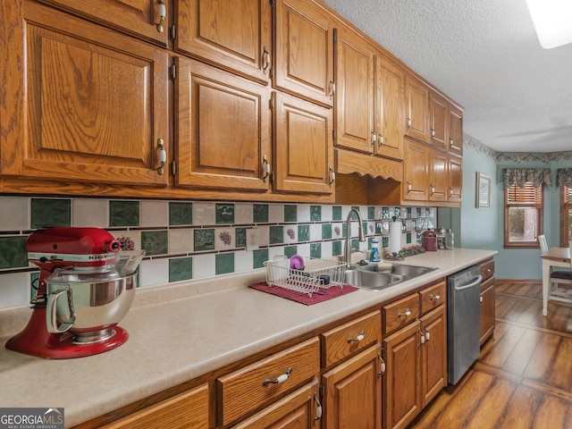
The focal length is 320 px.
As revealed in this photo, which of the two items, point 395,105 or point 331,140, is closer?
point 331,140

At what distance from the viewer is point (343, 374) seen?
4.22ft

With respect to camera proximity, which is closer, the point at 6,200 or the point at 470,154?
the point at 6,200

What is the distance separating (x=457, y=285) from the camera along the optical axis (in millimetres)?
2178

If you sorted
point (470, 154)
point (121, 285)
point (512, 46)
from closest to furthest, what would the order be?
1. point (121, 285)
2. point (512, 46)
3. point (470, 154)

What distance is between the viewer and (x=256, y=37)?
4.31 feet

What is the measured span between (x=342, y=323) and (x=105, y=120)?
3.61ft

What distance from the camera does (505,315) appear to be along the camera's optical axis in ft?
12.6

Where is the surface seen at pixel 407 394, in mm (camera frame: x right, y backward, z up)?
(646, -1720, -961)

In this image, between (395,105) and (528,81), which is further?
(528,81)

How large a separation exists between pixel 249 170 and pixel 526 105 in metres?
3.26

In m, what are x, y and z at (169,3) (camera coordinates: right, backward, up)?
(-0.38, -1.06, 0.69)

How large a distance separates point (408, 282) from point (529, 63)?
183 centimetres

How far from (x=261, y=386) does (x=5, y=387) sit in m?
0.63

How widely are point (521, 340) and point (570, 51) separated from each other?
2.51 m

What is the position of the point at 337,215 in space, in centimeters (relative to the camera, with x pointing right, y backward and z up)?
(36, -226, -1)

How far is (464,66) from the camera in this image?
7.57 ft

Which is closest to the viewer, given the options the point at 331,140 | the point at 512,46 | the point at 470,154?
the point at 331,140

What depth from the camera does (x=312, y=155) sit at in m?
1.55

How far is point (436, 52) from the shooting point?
2105mm

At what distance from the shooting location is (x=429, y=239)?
3.08m

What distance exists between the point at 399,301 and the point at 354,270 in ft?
1.51

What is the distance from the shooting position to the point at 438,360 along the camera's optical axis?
205 cm
